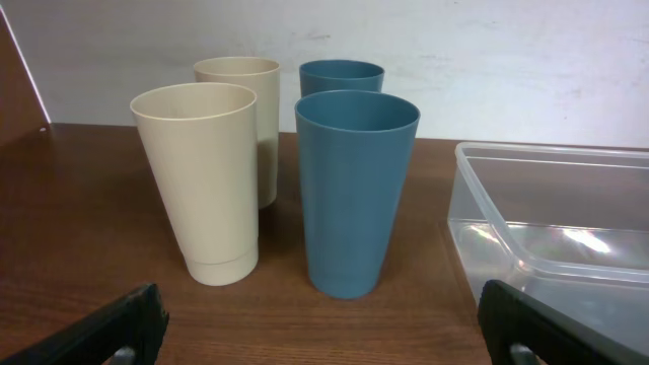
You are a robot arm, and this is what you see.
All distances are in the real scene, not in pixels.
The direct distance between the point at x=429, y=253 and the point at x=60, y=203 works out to 17.9 inches.
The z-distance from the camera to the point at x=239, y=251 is 11.6 inches.
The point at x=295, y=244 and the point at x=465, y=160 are 7.7 inches apart.
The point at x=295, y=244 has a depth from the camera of 14.1 inches.
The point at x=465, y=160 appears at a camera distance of 12.8 inches.
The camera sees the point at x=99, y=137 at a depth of 23.1 inches.
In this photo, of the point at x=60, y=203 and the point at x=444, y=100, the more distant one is the point at x=444, y=100.
